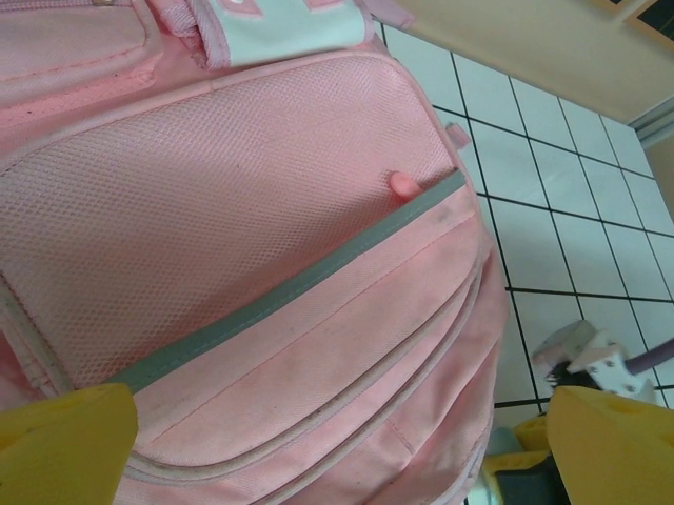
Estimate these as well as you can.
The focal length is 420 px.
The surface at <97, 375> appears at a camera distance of 0.139 meters.
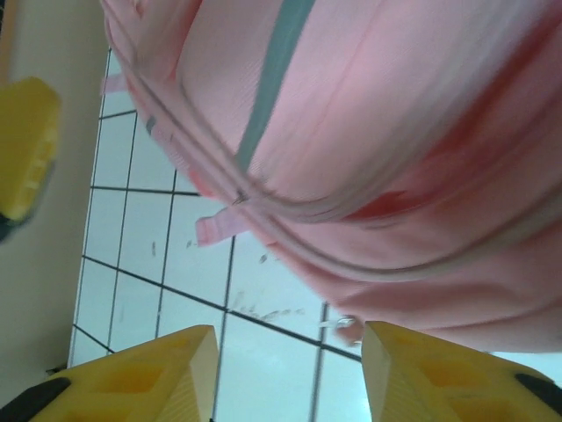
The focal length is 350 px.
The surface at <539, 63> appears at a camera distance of 0.107 meters.
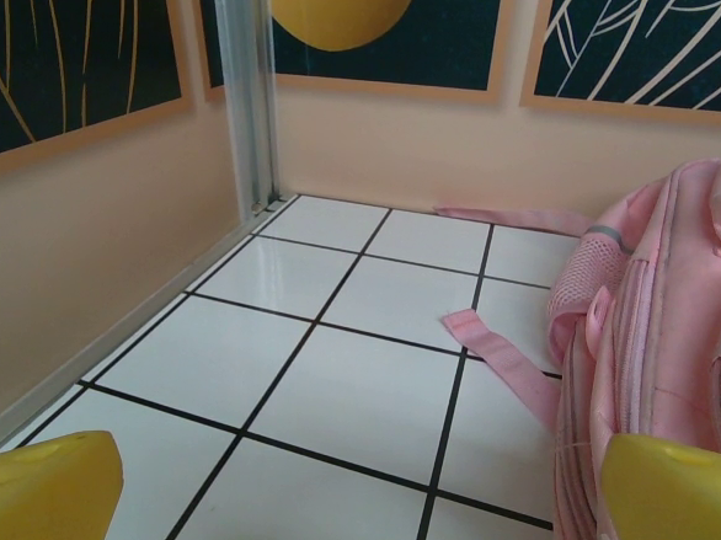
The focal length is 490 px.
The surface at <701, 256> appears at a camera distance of 0.234 meters.
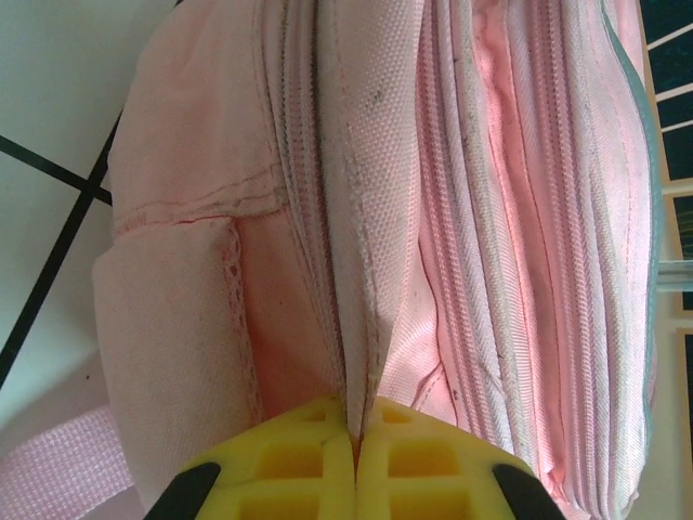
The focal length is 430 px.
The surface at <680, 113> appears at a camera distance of 0.460 meters.
